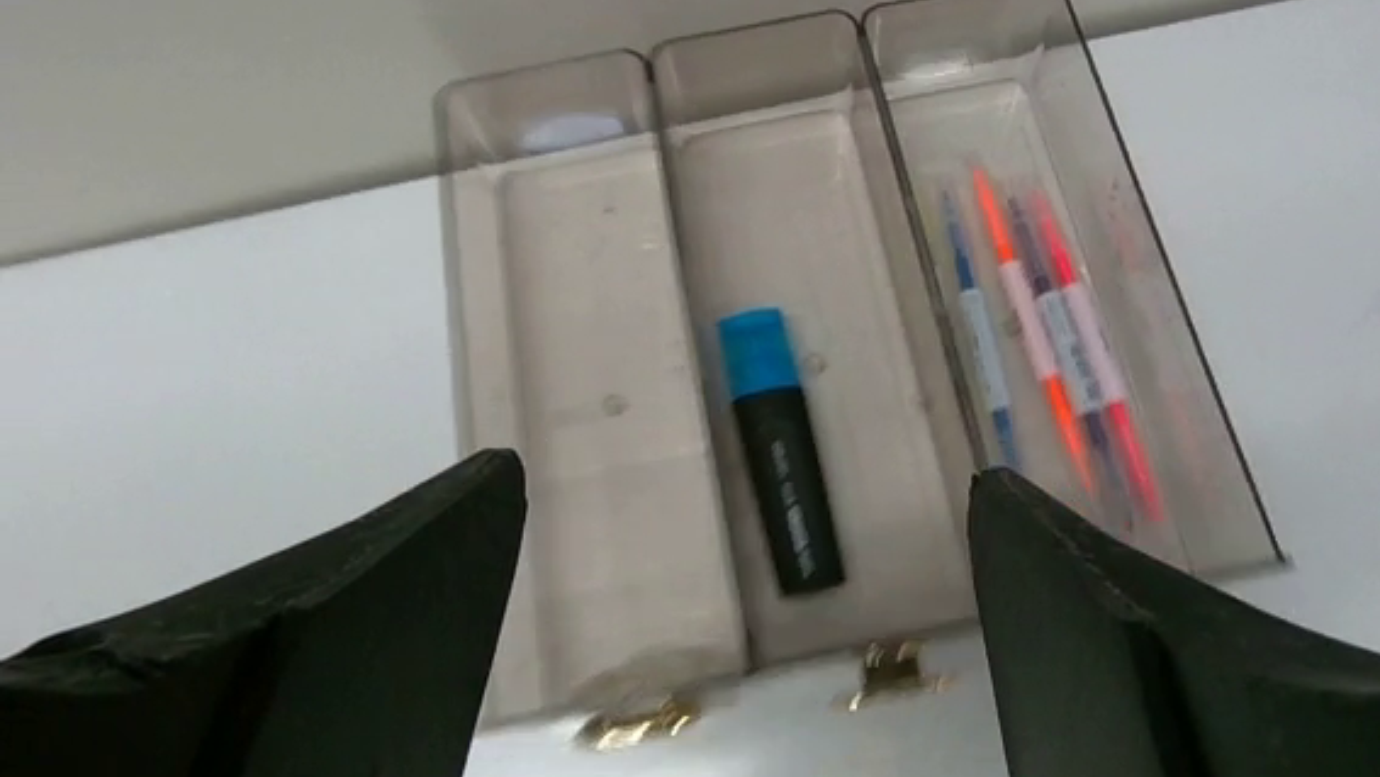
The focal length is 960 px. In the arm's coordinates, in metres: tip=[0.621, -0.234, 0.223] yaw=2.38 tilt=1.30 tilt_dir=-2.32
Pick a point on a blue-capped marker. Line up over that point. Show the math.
Blue-capped marker: at (780, 451)
Where the gripper would land: (778, 653)
Gap right in the image ≈ 0.002 m
Gap up in the image ≈ 0.065 m
Image right, in the arm's axes = (cos(yaw), sin(yaw)) = (cos(2.38), sin(2.38)) = (-0.724, 0.690)
Image up, in the arm's axes = (-sin(yaw), cos(yaw)) = (-0.690, -0.724)
Move = gap right * image right + gap up * image up = 0.002 * (-0.724, 0.690) + 0.065 * (-0.690, -0.724) = (-0.046, -0.046) m
New position = tip + move = (0.621, -0.234) + (-0.046, -0.046) = (0.575, -0.280) m
Length of the move = sqrt((-0.046)^2 + (-0.046)^2) = 0.065 m
Lined up to begin with (within 0.02 m)? 0.065 >= 0.02, so no
